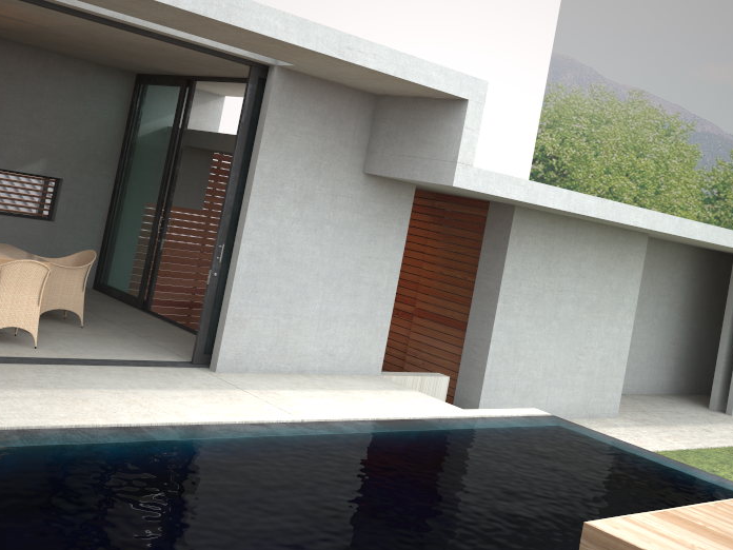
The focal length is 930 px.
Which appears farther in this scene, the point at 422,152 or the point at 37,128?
the point at 37,128

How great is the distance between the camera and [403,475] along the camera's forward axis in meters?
7.49

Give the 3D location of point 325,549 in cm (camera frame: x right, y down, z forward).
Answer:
(-23, 159, 572)

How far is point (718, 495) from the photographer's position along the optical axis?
8596mm

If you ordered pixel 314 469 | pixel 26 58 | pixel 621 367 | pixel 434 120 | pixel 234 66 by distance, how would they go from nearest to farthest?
1. pixel 314 469
2. pixel 434 120
3. pixel 234 66
4. pixel 26 58
5. pixel 621 367

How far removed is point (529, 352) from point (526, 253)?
1438 millimetres

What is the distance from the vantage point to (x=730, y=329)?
57.4ft

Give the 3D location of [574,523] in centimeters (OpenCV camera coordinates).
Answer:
(154, 181, 704)

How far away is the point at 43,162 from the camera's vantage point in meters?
13.3

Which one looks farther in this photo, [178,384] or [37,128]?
[37,128]

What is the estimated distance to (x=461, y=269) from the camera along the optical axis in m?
13.5

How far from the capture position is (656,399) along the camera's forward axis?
57.7 feet

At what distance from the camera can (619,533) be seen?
6124mm

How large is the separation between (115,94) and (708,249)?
1197 cm

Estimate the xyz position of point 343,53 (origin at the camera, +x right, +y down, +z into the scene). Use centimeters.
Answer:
(-21, -203, 841)

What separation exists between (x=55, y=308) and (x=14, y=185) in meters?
3.32

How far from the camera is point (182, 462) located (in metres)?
6.87

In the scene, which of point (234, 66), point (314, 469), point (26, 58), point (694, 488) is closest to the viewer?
point (314, 469)

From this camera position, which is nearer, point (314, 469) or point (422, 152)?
point (314, 469)

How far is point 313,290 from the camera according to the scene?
34.7 ft

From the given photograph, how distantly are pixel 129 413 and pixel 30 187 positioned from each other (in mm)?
6639

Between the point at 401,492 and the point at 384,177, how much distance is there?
15.6 feet

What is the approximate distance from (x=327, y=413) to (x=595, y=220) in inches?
220
